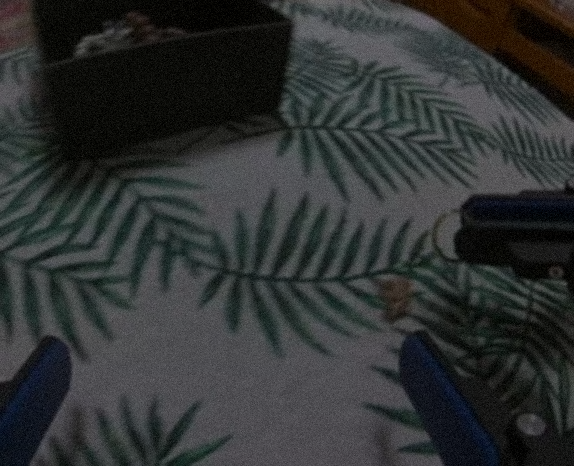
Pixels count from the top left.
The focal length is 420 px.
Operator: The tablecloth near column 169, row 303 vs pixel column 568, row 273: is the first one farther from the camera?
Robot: Yes
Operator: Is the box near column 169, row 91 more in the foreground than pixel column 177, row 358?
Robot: No
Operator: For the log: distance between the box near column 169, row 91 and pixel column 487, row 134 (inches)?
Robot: 8.4
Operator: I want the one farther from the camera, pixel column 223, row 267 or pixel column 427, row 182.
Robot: pixel column 427, row 182
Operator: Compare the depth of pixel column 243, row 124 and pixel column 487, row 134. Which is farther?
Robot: pixel column 487, row 134
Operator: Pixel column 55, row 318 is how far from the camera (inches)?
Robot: 5.4
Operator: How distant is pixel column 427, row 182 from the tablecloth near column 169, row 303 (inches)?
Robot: 5.9
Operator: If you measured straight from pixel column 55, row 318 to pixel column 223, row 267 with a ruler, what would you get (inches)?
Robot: 2.7
